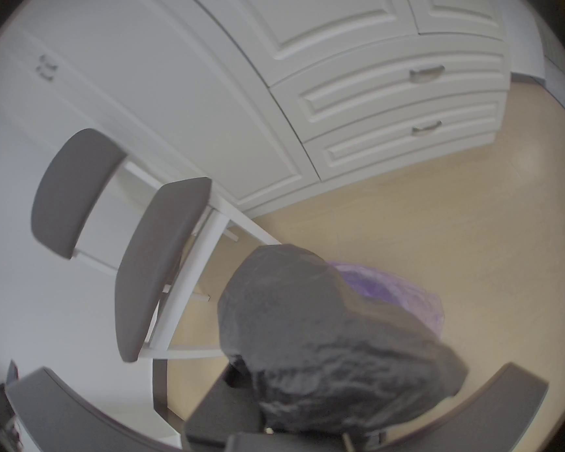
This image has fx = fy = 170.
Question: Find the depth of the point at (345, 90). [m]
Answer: 0.34 m

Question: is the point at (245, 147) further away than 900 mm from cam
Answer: no

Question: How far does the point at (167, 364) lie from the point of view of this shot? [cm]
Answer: 66 cm

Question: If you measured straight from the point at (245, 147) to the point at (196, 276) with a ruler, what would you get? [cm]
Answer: 39 cm

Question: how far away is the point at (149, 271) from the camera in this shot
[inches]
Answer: 9 in

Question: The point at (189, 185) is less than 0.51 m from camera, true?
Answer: yes

